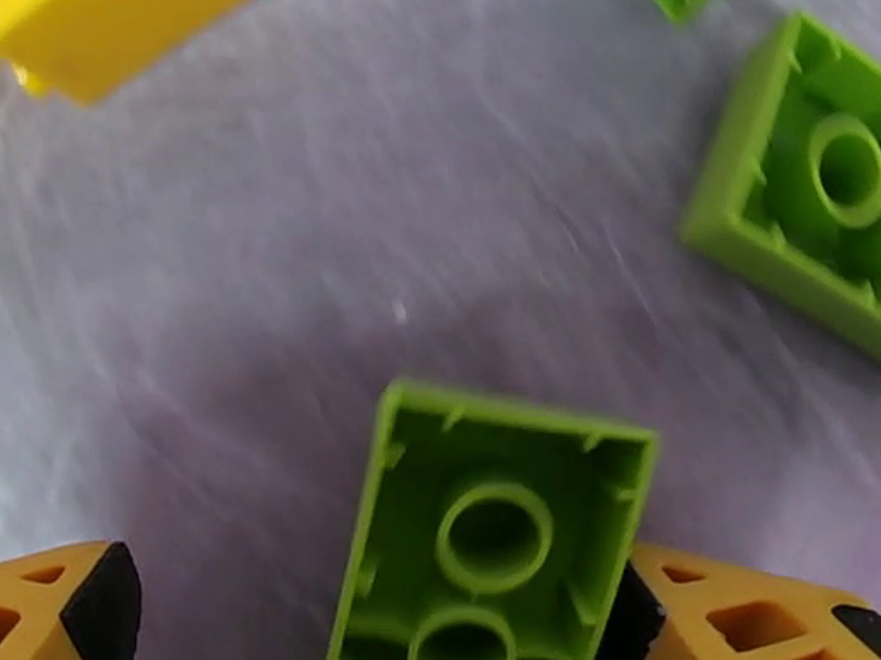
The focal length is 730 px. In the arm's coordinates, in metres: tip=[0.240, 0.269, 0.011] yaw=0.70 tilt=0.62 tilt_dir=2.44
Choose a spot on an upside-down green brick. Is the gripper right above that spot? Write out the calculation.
Upside-down green brick: pixel (481, 573)
Spot straight below the gripper: (370, 585)
Offset right in the picture ≈ 0.014 m
Offset up in the picture ≈ 0.006 m
Picture right, in the arm's axes = (cos(yaw), sin(yaw)) = (cos(0.70), sin(0.70)) = (0.765, 0.644)
Picture up, in the arm's axes = (-sin(yaw), cos(yaw)) = (-0.644, 0.765)
Move = offset right * picture right + offset up * picture up = 0.014 * (0.765, 0.644) + 0.006 * (-0.644, 0.765) = (0.007, 0.014) m
Goal = tip + move = (0.240, 0.269) + (0.007, 0.014) = (0.247, 0.283) m
Distance to move = sqrt(0.007^2 + 0.014^2) = 0.016 m
Lined up (within 0.02 m)? 0.016 < 0.02, so yes
